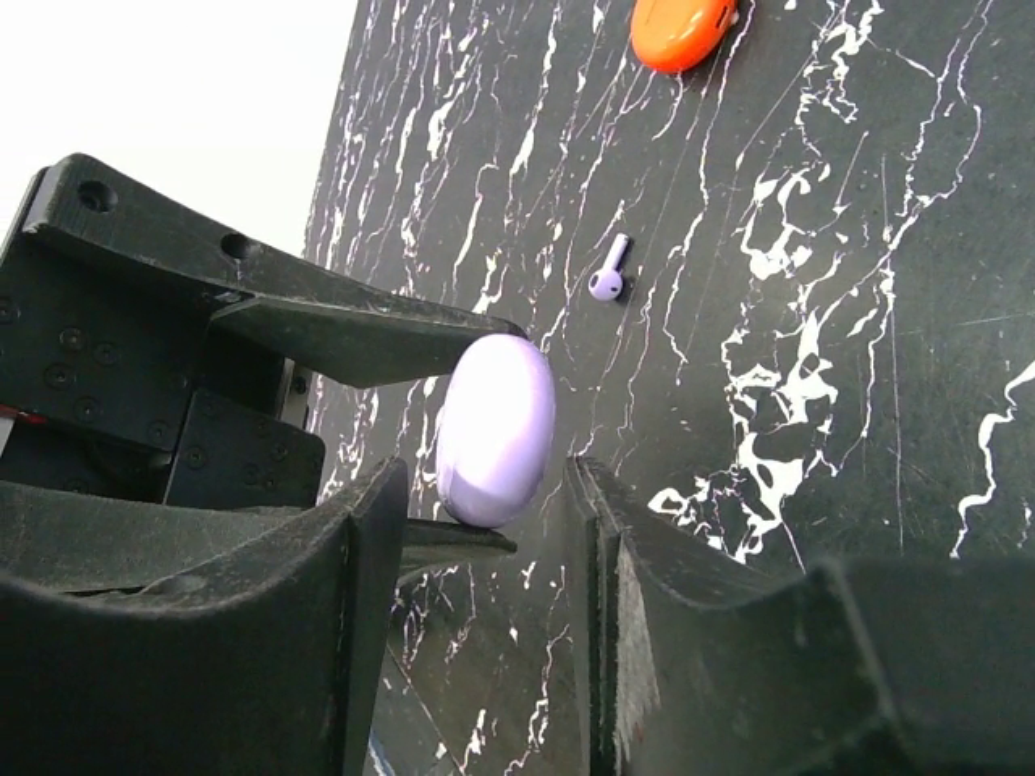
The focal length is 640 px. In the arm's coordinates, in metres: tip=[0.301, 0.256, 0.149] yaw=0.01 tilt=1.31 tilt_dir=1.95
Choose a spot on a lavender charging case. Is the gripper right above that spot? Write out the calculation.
Lavender charging case: pixel (497, 413)
Where the gripper would land: (484, 465)
Gap right in the image: about 0.010 m
Gap up in the image: about 0.011 m
Image right, in the arm's axes = (cos(yaw), sin(yaw)) = (cos(0.01), sin(0.01)) = (1.000, 0.010)
Image up, in the arm's axes = (-sin(yaw), cos(yaw)) = (-0.010, 1.000)
Move = gap right * image right + gap up * image up = 0.010 * (1.000, 0.010) + 0.011 * (-0.010, 1.000) = (0.010, 0.011) m
New position = tip + move = (0.301, 0.256) + (0.010, 0.011) = (0.311, 0.267) m
Distance to move = sqrt(0.010^2 + 0.011^2) = 0.015 m
Lined up (within 0.02 m)? 0.015 < 0.02, so yes
